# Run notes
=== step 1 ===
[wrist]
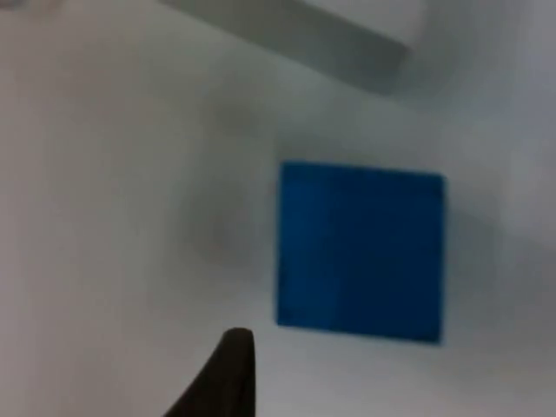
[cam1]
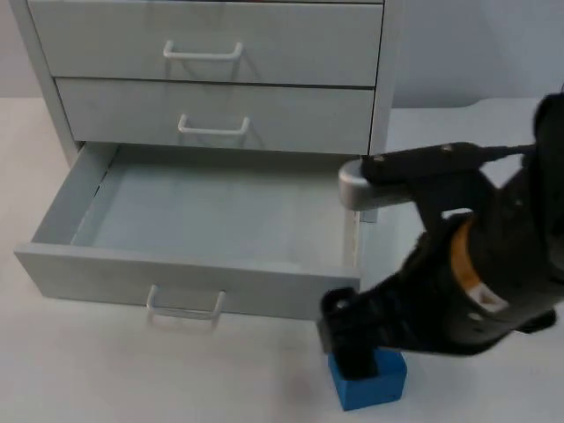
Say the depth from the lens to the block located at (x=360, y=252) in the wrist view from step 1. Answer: About 16.2 cm from the camera.
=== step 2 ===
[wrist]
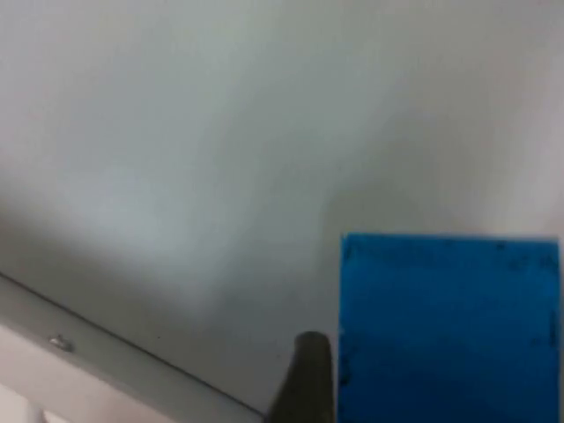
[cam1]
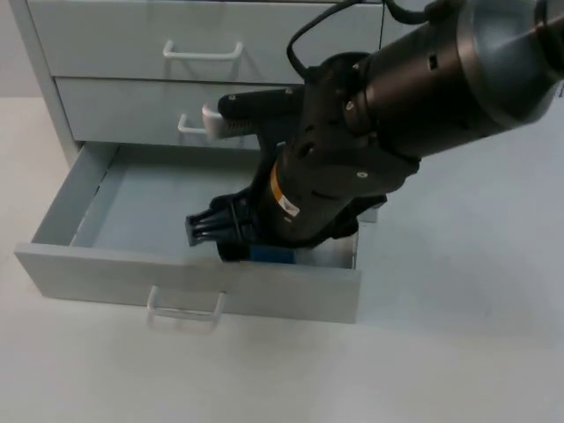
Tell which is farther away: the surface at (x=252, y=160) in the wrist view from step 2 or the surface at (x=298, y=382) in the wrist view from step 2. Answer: The farther one is the surface at (x=252, y=160) in the wrist view from step 2.
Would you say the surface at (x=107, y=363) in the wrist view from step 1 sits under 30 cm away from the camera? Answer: Yes
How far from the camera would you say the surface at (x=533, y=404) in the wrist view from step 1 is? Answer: I'd estimate 20.3 cm.
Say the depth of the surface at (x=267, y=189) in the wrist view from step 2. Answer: Around 17.1 cm.
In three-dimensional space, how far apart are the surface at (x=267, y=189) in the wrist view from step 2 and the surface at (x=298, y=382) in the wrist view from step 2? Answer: Around 8.7 cm, point to point.
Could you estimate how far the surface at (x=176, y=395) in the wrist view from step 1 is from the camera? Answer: The camera is 21.3 cm from the surface at (x=176, y=395) in the wrist view from step 1.
